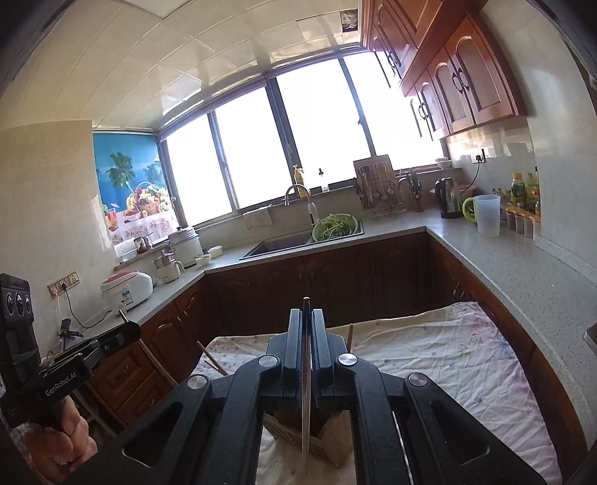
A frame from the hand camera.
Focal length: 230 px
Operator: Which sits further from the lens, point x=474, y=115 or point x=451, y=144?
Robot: Point x=451, y=144, I'd say.
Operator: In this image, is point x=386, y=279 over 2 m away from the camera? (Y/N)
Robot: N.
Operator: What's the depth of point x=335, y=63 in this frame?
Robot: Around 1.47 m.
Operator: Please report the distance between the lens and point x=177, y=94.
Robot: Maybe 1.44 m.
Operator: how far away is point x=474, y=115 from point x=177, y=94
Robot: Roughly 2.18 m.
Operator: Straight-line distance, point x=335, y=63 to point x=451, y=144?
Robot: Around 1.20 m, point to point.
